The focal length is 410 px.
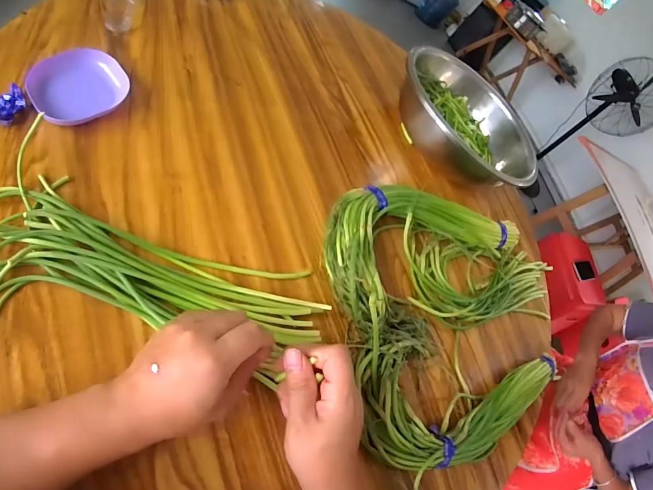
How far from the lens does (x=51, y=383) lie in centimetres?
29.2

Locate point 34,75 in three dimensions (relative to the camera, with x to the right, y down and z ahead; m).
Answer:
(-0.376, -0.231, 0.405)

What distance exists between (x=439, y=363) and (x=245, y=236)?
0.299m

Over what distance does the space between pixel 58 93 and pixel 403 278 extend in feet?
1.700

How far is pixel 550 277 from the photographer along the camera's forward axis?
119.4 centimetres

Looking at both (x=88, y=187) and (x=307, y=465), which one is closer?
(x=307, y=465)

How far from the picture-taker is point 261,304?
420mm

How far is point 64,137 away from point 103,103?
6.7 centimetres

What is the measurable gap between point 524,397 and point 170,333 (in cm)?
50.3

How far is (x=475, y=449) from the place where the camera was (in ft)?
1.529

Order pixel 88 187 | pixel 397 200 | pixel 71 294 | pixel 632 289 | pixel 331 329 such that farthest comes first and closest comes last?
pixel 632 289, pixel 397 200, pixel 331 329, pixel 88 187, pixel 71 294

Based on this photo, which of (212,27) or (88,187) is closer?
(88,187)

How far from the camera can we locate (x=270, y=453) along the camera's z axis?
36.4 centimetres

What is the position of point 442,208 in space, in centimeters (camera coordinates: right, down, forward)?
(17.8, -5.7, 61.1)

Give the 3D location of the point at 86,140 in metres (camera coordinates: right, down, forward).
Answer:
(-0.283, -0.130, 0.419)

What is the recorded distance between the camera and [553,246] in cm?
124.2

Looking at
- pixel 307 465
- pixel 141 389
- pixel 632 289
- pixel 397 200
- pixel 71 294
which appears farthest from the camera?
pixel 632 289

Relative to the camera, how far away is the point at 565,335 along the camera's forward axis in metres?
1.773

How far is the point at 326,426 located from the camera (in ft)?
0.959

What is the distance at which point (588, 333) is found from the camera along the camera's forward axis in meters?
0.751

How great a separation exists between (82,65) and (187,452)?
48.5 cm

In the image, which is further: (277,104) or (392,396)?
(277,104)

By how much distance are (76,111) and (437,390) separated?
0.571m
